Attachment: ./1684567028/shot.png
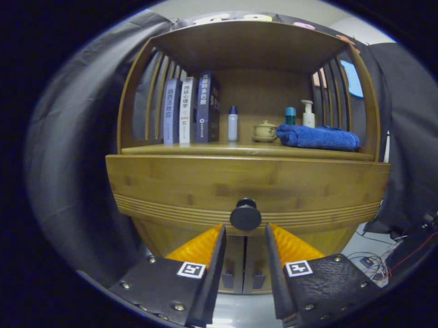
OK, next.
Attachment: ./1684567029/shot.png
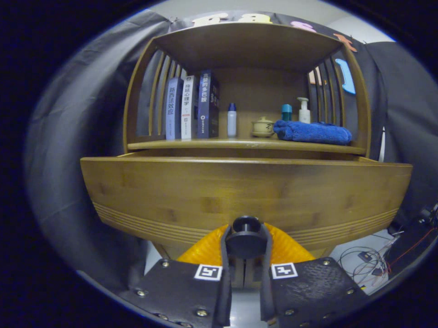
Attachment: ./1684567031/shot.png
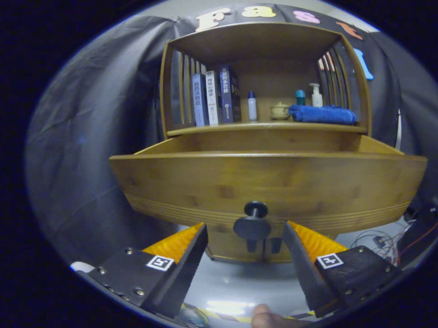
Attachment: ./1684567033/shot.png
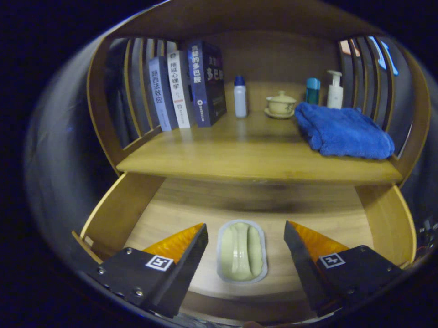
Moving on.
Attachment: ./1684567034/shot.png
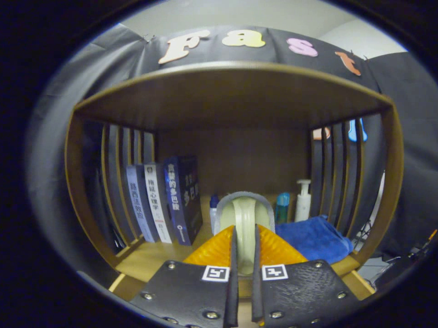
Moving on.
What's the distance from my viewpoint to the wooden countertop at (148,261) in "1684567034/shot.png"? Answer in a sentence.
I'd estimate 0.249 m.
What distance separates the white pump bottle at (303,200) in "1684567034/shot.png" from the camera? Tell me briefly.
0.380 m or so.
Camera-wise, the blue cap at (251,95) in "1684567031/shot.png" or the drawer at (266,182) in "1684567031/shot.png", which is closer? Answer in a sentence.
That's the drawer.
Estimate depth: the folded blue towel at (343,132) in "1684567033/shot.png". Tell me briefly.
Approximately 0.162 m.
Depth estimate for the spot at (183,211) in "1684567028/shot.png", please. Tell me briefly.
0.205 m or so.
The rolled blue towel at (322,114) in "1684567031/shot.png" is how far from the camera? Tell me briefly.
Looks like 0.298 m.
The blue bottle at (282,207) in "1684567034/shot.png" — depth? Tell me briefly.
0.373 m from the camera.
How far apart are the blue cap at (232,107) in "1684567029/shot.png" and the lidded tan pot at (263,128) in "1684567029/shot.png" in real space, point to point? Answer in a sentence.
They're about 0.139 m apart.
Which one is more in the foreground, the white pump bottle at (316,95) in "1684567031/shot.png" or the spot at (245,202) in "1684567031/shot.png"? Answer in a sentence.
The spot at (245,202) in "1684567031/shot.png" is closer.
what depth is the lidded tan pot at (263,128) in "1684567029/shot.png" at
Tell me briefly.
Approximately 0.474 m.
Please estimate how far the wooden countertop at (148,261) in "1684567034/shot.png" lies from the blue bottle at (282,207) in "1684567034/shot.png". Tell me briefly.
Looks like 0.395 m.
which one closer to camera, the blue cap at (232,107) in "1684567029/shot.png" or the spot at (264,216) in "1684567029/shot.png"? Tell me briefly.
Looks like the spot at (264,216) in "1684567029/shot.png".
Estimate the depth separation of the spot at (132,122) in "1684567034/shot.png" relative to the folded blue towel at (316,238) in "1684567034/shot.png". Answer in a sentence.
It's 0.089 m farther away.
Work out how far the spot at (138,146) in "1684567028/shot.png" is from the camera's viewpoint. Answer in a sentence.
I'd say 0.335 m.
